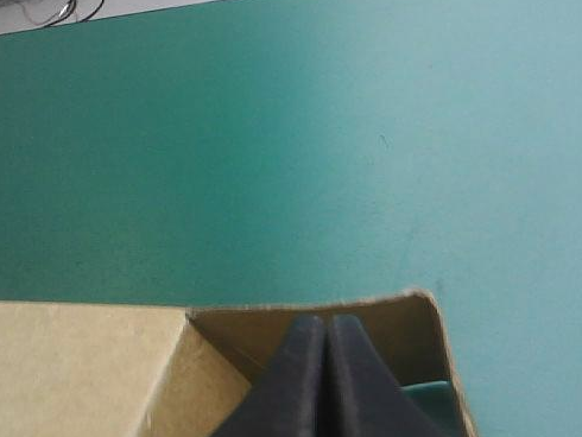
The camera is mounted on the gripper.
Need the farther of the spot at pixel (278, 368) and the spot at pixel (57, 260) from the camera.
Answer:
spot at pixel (57, 260)
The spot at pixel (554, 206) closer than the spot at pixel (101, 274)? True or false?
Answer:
True
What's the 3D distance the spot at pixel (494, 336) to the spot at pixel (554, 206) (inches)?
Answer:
4
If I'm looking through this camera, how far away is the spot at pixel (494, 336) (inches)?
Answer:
16
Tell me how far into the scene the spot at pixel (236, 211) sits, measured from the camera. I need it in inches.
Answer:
20
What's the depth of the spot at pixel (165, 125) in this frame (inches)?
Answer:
23
